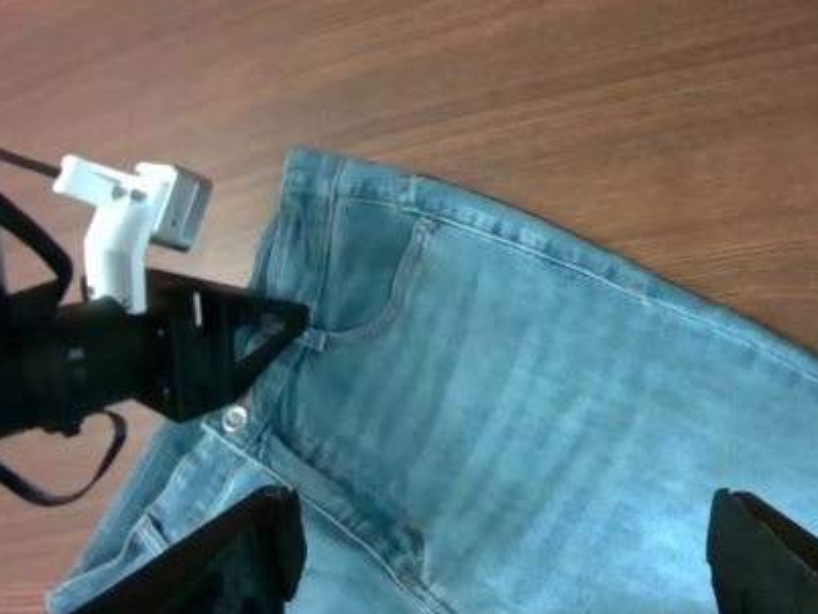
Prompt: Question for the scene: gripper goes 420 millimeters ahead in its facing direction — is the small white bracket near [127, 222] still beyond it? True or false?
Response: False.

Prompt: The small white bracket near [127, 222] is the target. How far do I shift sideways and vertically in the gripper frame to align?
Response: Left by 18.6 centimeters; down by 3.7 centimeters.

